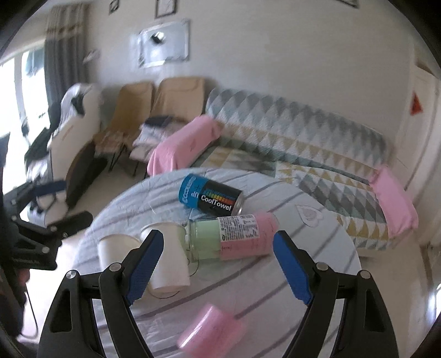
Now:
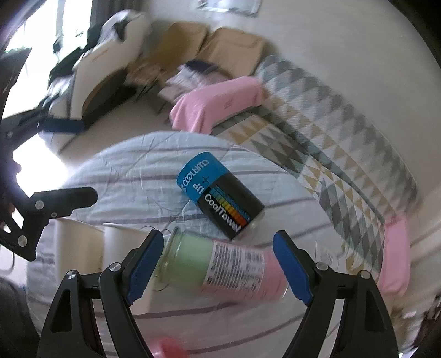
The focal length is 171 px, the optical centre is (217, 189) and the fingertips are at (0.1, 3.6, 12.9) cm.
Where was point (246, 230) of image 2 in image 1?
[235, 208]
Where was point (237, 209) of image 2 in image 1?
[224, 196]
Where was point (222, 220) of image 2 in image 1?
[218, 208]
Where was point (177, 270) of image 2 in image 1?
[201, 244]
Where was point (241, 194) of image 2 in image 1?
[223, 188]
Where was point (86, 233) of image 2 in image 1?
[127, 242]
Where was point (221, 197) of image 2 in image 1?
[211, 193]
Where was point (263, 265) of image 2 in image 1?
[254, 218]
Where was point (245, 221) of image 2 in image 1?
[233, 201]
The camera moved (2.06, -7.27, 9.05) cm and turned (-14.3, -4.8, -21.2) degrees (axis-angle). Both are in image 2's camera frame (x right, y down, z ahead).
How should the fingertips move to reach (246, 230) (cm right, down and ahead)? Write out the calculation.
In image 1: (235, 208)
Lens distortion: small
Without the rotation = (235, 208) rotated by (14.3, 4.8, 21.2) degrees = (249, 174)
Shift in y = 174 - 230 = -56 px
Pixels from centre = 174 - 189 = -15 px
Depth = (focal length * move down - pixels from centre * move ahead) / shift = (171 * (-7.27) - (-15) * 9.05) / (-56) = (-1243.17 - (-135.75)) / (-56) = -1107.42 / (-56) = 19.8 cm
Right of the camera ≈ 3.4 cm
Down from the camera ≈ 5.0 cm
From the fingertips = (right, down, depth) - fingertips = (3.4, 5.0, 19.8) - (0.1, 3.6, 12.9) = (3.3, 1.4, 6.9) cm
If I closed now, would that point be between the fingertips? no
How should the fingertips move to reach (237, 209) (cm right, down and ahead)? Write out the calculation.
In image 1: (224, 196)
Lens distortion: small
Without the rotation = (224, 196) rotated by (14.3, 4.8, 21.2) degrees = (243, 159)
Shift in y = 159 - 209 = -50 px
Pixels from centre = 159 - 189 = -30 px
Depth = (focal length * move down - pixels from centre * move ahead) / shift = (171 * (-7.27) - (-30) * 9.05) / (-50) = (-1243.17 - (-271.5)) / (-50) = -971.67 / (-50) = 19.4 cm
Right of the camera = (x - centre x) * depth / focal length = (237 - 217) * 19.4 / 171 = 2.3 cm
Down from the camera = (y - centre y) * depth / focal length = (209 - 189) * 19.4 / 171 = 2.3 cm
From the fingertips = (right, down, depth) - fingertips = (2.3, 2.3, 19.4) - (0.1, 3.6, 12.9) = (2.2, -1.3, 6.5) cm
If I closed now, would that point be between the fingertips? no
